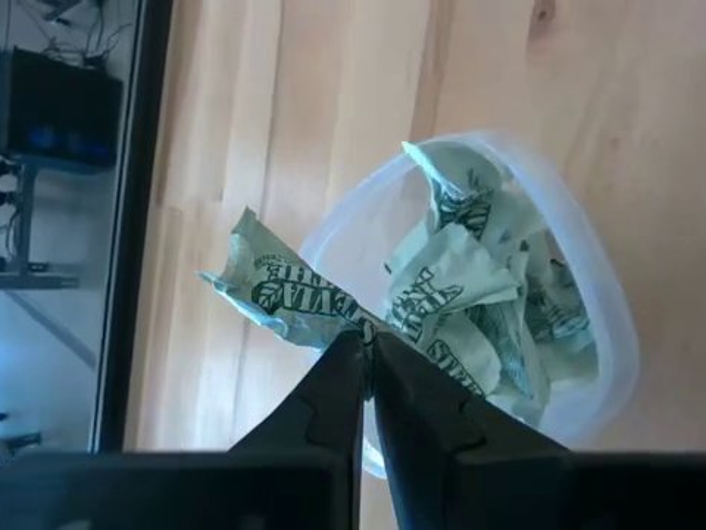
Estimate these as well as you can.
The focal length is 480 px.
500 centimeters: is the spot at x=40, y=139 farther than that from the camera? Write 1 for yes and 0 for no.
0
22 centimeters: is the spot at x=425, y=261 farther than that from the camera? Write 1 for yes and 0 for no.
0
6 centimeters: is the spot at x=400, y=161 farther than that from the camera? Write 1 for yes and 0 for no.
1
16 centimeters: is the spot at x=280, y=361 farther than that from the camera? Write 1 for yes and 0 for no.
1
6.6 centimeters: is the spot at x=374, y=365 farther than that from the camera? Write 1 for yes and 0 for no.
1
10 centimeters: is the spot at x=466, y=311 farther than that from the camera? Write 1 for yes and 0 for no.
1
